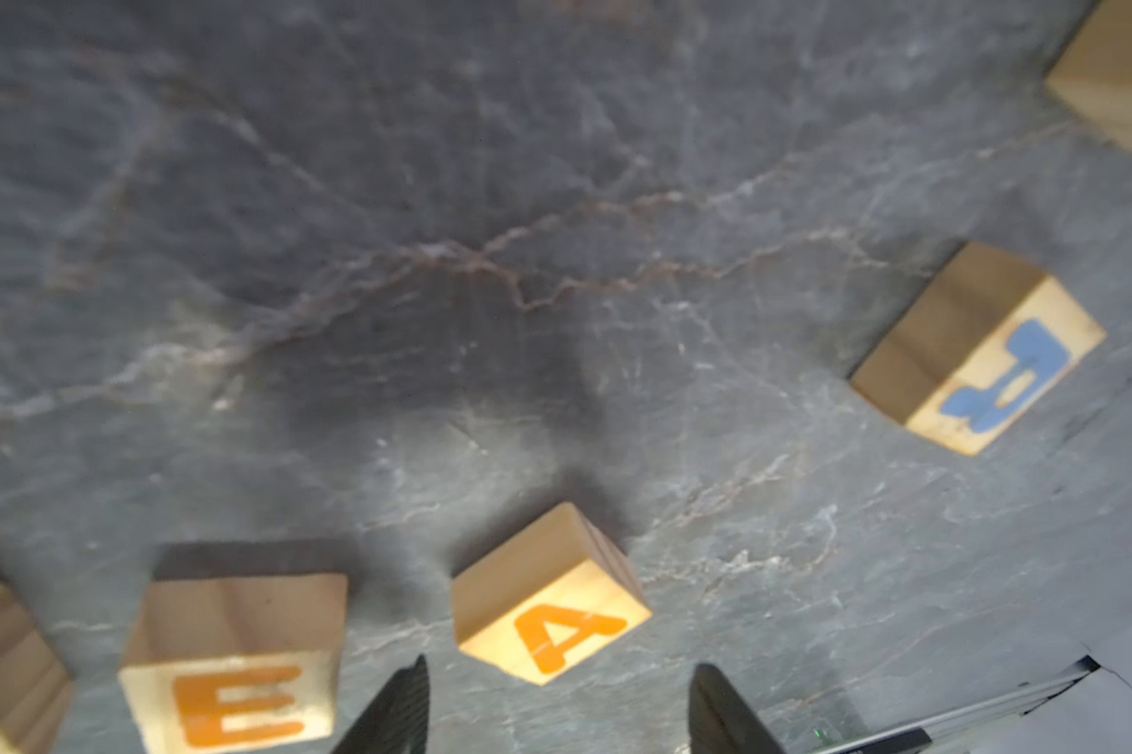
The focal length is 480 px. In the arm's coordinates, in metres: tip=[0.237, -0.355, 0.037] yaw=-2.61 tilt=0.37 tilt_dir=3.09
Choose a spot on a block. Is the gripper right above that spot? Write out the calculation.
Block: pixel (994, 331)
Going straight down, the gripper lands at: (535, 666)
Offset right in the image ≈ 0.077 m
Offset up in the image ≈ 0.062 m
Image right, in the arm's axes = (cos(yaw), sin(yaw)) = (cos(-2.61), sin(-2.61)) = (-0.862, -0.507)
Image up, in the arm's axes = (-sin(yaw), cos(yaw)) = (0.507, -0.862)
Move = offset right · image right + offset up · image up = 0.077 · (-0.862, -0.507) + 0.062 · (0.507, -0.862) = (-0.035, -0.092) m
Target = tip + move = (0.237, -0.355) + (-0.035, -0.092) = (0.202, -0.447) m
Distance to move = √((-0.035)² + (-0.092)²) = 0.098 m
Lined up (within 0.02 m)? 0.098 ≥ 0.02, so no
